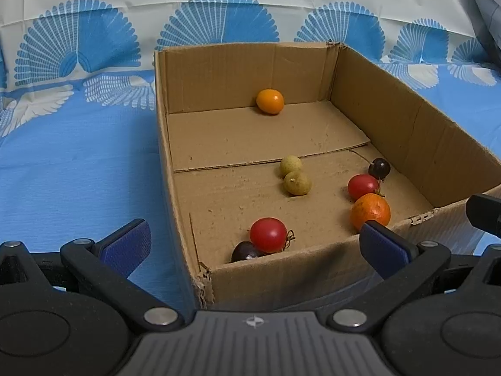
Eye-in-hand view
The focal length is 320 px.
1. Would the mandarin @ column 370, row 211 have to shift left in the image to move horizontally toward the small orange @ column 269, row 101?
yes
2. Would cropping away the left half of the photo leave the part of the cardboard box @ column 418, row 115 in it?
yes
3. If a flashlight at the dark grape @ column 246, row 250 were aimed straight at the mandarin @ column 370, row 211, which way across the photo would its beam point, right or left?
right
